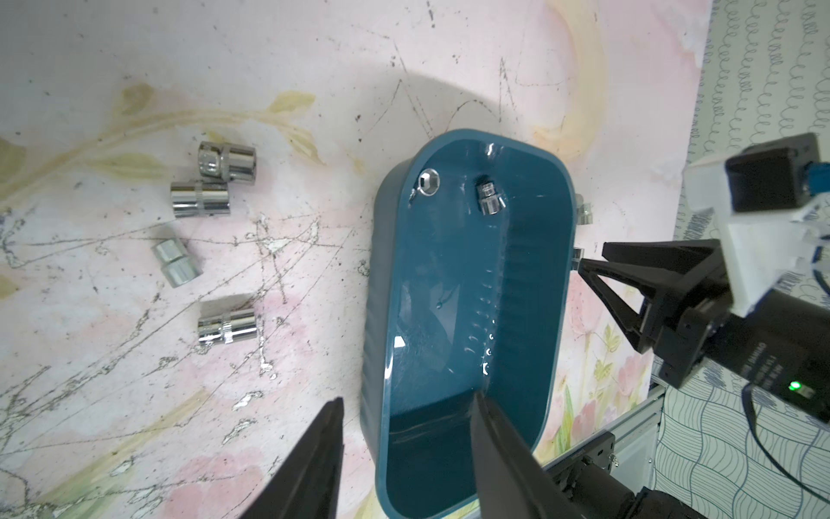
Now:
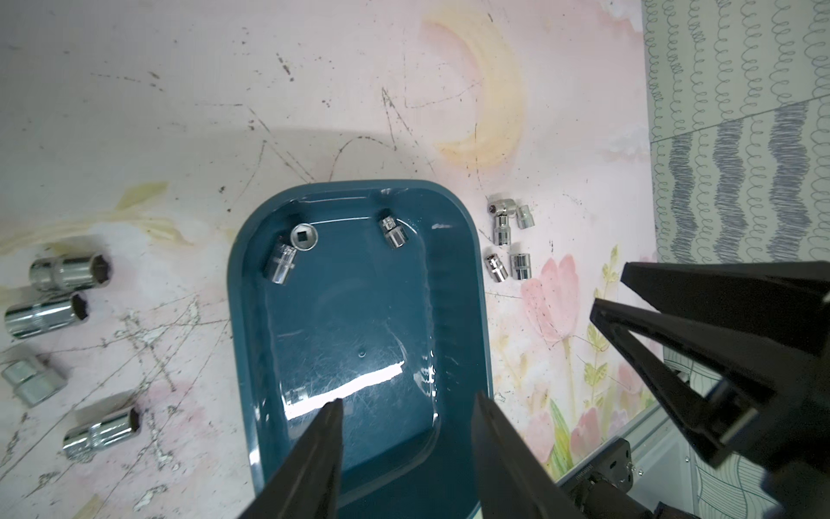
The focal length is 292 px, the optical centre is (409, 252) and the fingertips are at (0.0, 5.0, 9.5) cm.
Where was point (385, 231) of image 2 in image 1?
[483, 196]
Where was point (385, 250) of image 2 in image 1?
[476, 214]
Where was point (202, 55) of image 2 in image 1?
out of view
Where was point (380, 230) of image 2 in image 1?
[477, 195]
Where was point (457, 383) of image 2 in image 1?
[514, 352]
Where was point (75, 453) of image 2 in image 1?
[206, 340]
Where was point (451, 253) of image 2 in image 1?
[542, 229]
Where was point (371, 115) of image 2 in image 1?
[488, 81]
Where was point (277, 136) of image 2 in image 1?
[411, 79]
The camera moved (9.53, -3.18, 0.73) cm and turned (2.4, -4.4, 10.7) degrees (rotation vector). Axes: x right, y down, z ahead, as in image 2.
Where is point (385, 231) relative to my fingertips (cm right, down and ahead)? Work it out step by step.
In image 1: (483, 196)
Lens distortion: small
Corrected for the turn = (483, 196) rotated by (-2.4, 4.4, -10.7) degrees = (496, 192)
Parallax in x = 496 - 385 = 111 px
Pixels from centre = 496 - 409 = 87 px
Depth = (focal length * move right - pixels from centre * move ahead) / parallax = (292 * 9.53 - 87 * 0.73) / 111 = (2782.76 - 63.51) / 111 = 2719.25 / 111 = 24.5 cm
Right of the camera = (x - centre x) * depth / focal length = (385 - 409) * 24.5 / 292 = -2.0 cm
Down from the camera = (y - centre y) * depth / focal length = (231 - 252) * 24.5 / 292 = -1.8 cm
From the fingertips = (right, down, depth) - fingertips = (-2.0, -1.8, 24.5) - (0.0, 5.0, 9.5) = (-2.0, -6.8, 15.0) cm
Between the fingers? no
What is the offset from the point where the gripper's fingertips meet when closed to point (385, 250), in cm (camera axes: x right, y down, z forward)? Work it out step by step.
In image 1: (476, 214)
Lens distortion: small
Corrected for the turn = (476, 214) rotated by (-2.4, 4.4, -10.7) degrees = (492, 212)
Parallax in x = 492 - 385 = 107 px
Pixels from centre = 492 - 409 = 83 px
Depth = (focal length * move right - pixels from centre * move ahead) / parallax = (292 * 9.53 - 83 * 0.73) / 107 = (2782.76 - 60.59) / 107 = 2722.17 / 107 = 25.4 cm
Right of the camera = (x - centre x) * depth / focal length = (385 - 409) * 25.4 / 292 = -2.1 cm
Down from the camera = (y - centre y) * depth / focal length = (250 - 252) * 25.4 / 292 = -0.2 cm
From the fingertips = (right, down, depth) - fingertips = (-2.1, -0.2, 25.4) - (0.0, 5.0, 9.5) = (-2.1, -5.2, 15.9) cm
Between the fingers? no
